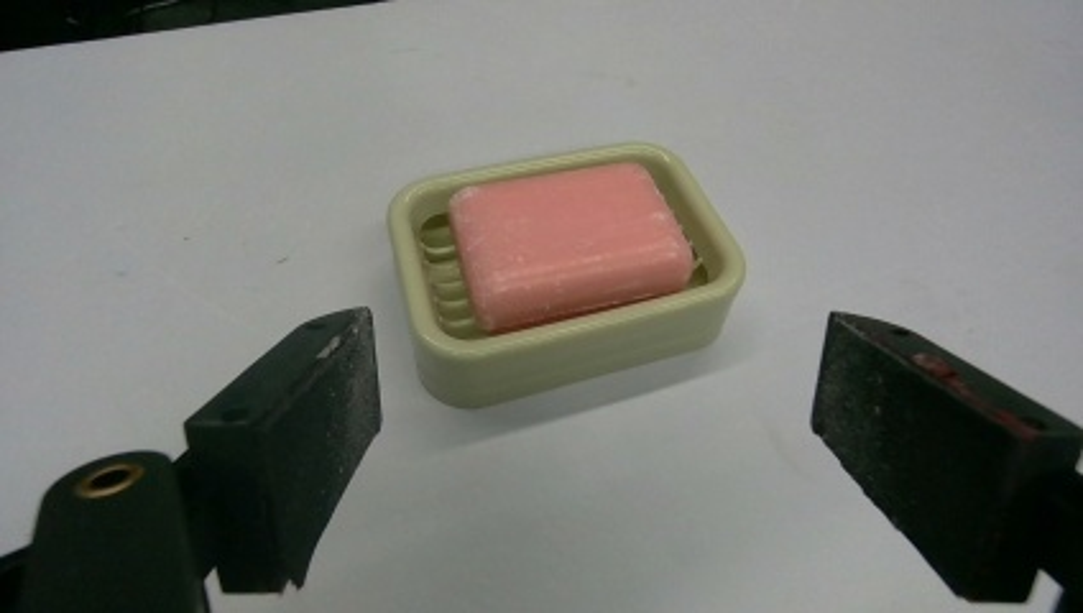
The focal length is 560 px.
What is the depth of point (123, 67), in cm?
29.4
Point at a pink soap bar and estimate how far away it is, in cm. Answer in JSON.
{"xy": [568, 241], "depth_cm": 18.6}
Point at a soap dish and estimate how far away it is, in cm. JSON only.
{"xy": [575, 353], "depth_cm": 18.9}
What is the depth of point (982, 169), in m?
0.290
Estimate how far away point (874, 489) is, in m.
0.082
